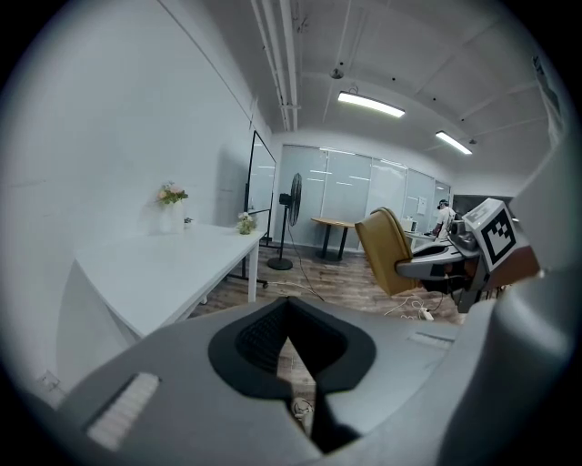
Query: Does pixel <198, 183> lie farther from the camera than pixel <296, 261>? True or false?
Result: false
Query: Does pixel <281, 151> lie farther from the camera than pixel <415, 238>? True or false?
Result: true
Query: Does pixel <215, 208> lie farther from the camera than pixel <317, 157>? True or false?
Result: false
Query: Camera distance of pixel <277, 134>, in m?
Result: It's about 2.96 m away.
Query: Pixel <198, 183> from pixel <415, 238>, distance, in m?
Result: My estimate is 3.67 m.
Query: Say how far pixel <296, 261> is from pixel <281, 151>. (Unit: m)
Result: My estimate is 2.57 m.
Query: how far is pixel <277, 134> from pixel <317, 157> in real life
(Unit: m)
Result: About 1.14 m.
